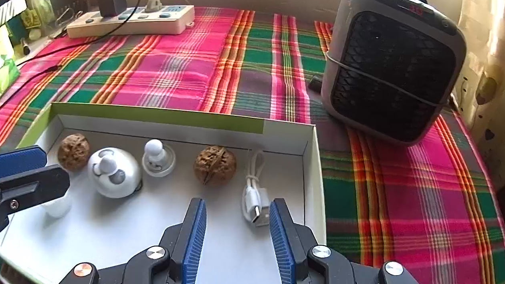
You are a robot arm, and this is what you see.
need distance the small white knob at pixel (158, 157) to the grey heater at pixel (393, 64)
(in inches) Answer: I get 7.5 inches.
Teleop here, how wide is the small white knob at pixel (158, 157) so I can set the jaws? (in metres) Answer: Best guess: 0.025 metres.
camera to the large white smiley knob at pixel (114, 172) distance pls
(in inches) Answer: 6.2 inches from the camera.
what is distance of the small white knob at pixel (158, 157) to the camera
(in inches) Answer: The depth is 6.5 inches.
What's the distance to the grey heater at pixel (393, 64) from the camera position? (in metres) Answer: Somewhere near 0.154 metres.
